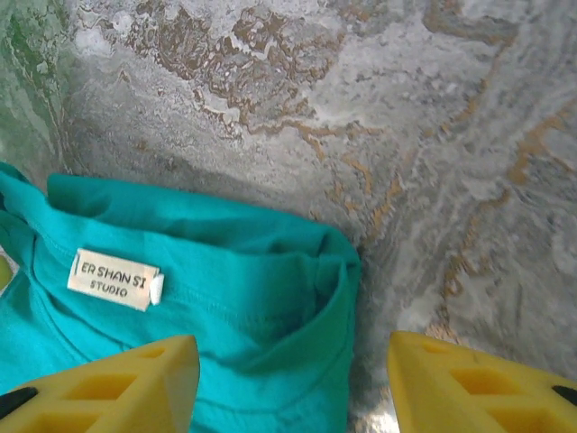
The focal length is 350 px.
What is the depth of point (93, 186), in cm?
17.3
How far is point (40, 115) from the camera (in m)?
0.238
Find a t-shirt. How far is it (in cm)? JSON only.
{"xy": [181, 326], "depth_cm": 12.4}
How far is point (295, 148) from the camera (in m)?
0.127
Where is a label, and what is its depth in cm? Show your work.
Location: (114, 279)
Edges: (110, 300), (122, 259)
Span in the image = sqrt((122 - 110)^2 + (300 - 259)^2) = 43 px
Physical span ≈ 1.6 cm
Depth = focal length * physical span / span in the image = 350 * 1.6 / 43 = 13.0 cm
